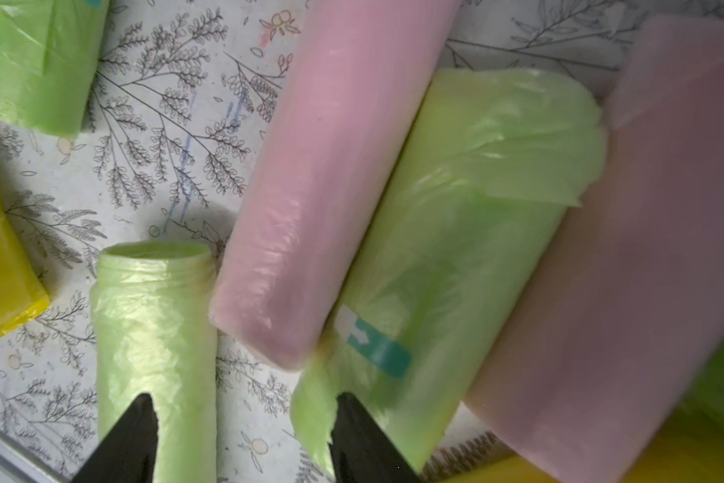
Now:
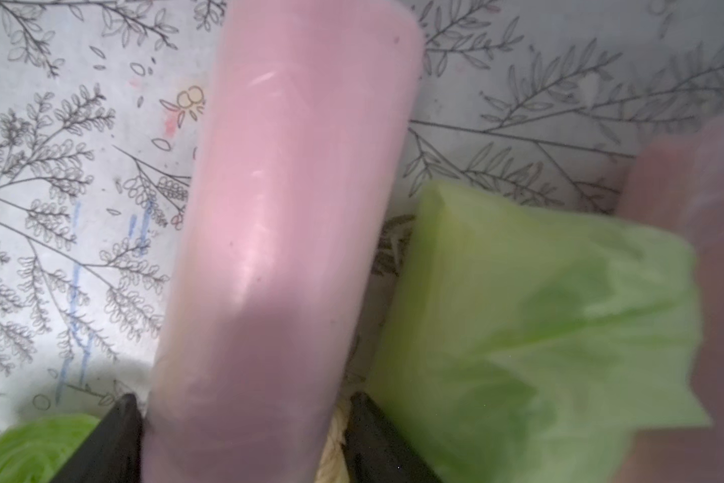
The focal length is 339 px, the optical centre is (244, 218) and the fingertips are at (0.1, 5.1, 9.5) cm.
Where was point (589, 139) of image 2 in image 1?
[609, 59]
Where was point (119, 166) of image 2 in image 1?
[225, 66]
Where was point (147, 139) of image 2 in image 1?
[247, 47]
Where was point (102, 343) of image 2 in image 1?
[199, 193]
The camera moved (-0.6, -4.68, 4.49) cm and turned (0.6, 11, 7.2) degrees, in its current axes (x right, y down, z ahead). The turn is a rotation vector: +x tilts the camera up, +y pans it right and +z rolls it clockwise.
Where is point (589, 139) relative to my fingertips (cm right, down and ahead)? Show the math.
Match in image 1: (609, 59)
Lens distortion: small
With the camera's turn undone = (609, 59) rotated by (-0.6, -11, -7.2) degrees = (473, 53)
Disparity in x = 473 - 589 = -116 px
Pixels from centre = 473 - 244 = 229 px
Depth = (focal length * move right - pixels from centre * move ahead) / disparity = (339 * (-0.6) - 229 * 4.49) / (-116) = (-203.4 - 1028.21) / (-116) = -1231.61 / (-116) = 10.6 cm
Right of the camera: about 10.8 cm
Down from the camera: about -2.3 cm
Offset = (right, down, depth) - fingertips = (10.8, -2.3, 10.6) - (0.1, 5.1, 9.5) = (10.7, -7.4, 1.1) cm
Between the fingers? no
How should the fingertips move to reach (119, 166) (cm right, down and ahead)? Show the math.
Match in image 1: (225, 66)
Lens distortion: small, but non-square pixels can throw off triangulation
Depth by eye: about 11.5 cm
Right of the camera: about -4.2 cm
Down from the camera: about -1.6 cm
Offset = (right, down, depth) - fingertips = (-4.2, -1.6, 11.5) - (0.1, 5.1, 9.5) = (-4.3, -6.7, 2.0) cm
Between the fingers? no
